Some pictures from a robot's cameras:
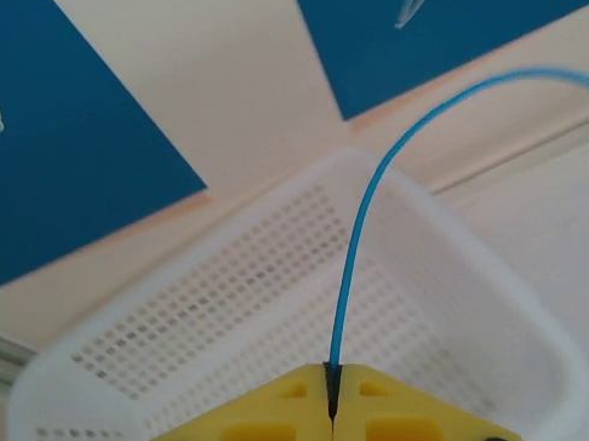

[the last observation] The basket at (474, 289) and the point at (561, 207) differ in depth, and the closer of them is the basket at (474, 289).
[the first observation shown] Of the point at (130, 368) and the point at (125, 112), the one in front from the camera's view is the point at (125, 112).
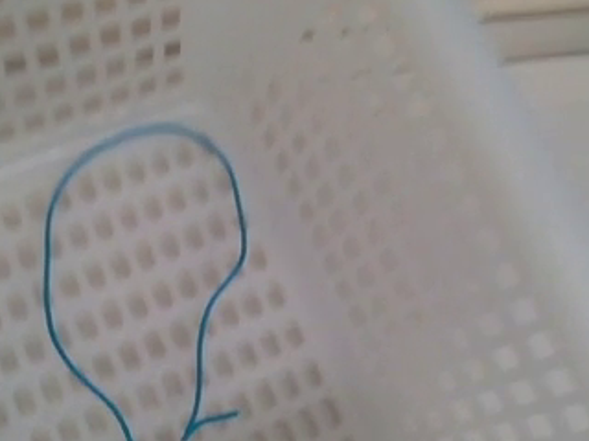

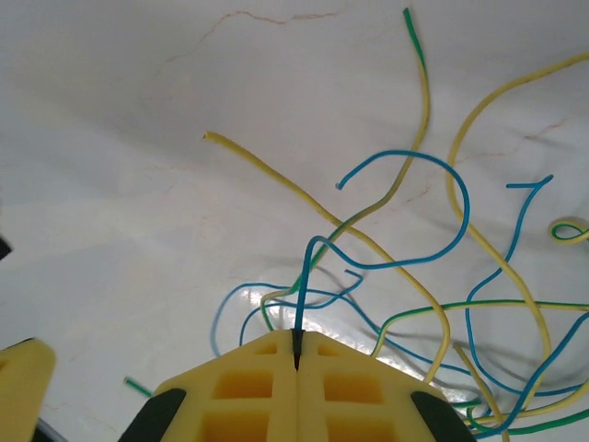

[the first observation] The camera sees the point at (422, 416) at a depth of 70 millimeters.
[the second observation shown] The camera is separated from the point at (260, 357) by 260 millimeters.
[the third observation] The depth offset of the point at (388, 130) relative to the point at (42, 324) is -149 millimeters.
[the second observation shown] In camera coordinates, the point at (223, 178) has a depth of 274 millimeters.
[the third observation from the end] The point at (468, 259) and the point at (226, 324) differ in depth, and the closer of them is the point at (468, 259).
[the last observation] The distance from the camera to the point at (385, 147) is 195 millimeters.
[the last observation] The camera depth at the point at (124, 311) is 294 millimeters.
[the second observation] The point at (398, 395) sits 244 millimeters from the camera.
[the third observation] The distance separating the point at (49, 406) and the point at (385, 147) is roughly 407 millimeters.
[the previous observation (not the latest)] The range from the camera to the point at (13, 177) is 252 millimeters.
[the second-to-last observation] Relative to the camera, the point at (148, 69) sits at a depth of 255 millimeters.
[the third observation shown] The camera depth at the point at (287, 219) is 224 millimeters.
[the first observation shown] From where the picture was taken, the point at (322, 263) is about 446 millimeters away.
